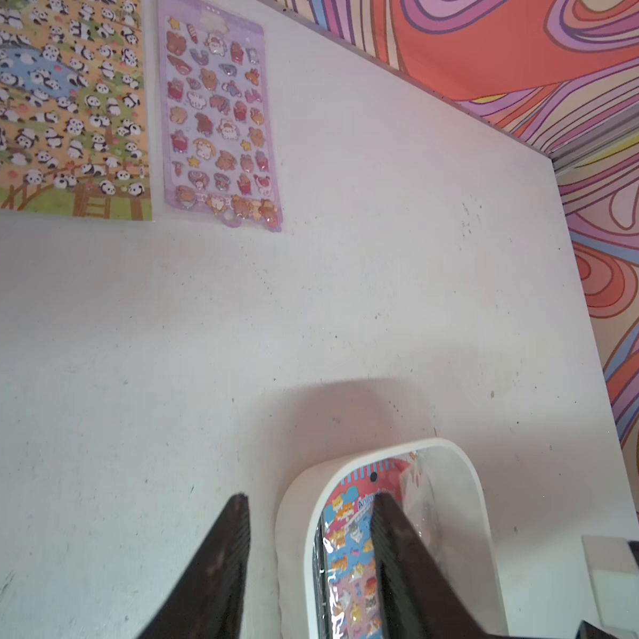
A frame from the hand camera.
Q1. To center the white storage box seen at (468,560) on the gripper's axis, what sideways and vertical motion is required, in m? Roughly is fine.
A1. right: 0.13 m, down: 0.21 m

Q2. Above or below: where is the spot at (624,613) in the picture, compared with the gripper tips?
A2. below

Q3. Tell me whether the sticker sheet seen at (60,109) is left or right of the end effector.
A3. left

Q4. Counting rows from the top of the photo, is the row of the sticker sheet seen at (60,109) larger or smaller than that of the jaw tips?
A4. smaller

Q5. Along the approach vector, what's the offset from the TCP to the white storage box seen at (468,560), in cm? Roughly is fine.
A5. roughly 11 cm

